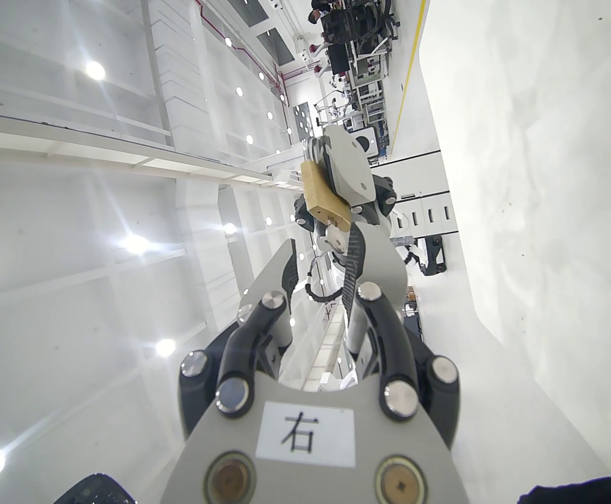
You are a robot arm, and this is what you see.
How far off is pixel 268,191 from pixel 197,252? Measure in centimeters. Estimated: 320.7 centimeters.
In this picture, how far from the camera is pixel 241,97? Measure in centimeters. Estimated at 620.8 centimeters.
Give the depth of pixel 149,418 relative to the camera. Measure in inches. It's about 115.8 inches away.
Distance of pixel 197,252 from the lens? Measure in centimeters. 385.5 centimeters from the camera.
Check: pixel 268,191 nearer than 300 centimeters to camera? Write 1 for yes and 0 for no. 0
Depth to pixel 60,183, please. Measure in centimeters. That's 241.3 centimeters.
